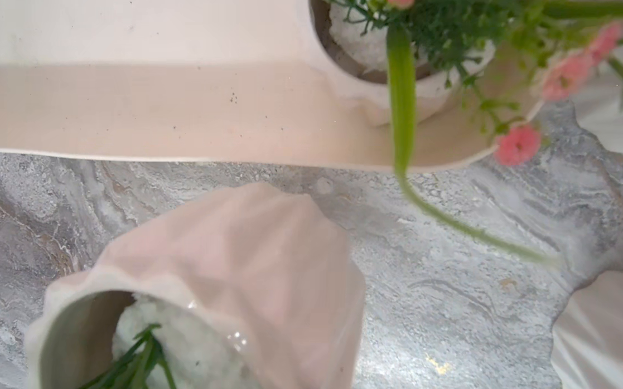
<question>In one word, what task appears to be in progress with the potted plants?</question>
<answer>Tidying</answer>
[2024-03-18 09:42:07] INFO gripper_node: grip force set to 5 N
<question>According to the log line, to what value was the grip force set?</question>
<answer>5 N</answer>
<question>Pick the farther one: the marble table at (481,228) or point (352,336).</question>
<answer>marble table at (481,228)</answer>
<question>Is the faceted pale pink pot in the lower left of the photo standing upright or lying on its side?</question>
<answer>The pot is lying on its side.</answer>
<question>Distance from the spot at (105,111) to the marble table at (481,228), in meters? Leave out the unit.</question>
<answer>0.256</answer>
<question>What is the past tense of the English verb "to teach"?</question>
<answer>Taught</answer>
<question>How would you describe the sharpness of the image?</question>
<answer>Soft and somewhat blurry</answer>
<question>The pink-flowered pot at (360,91) or the spot at (105,111), which one's closer?</question>
<answer>pink-flowered pot</answer>
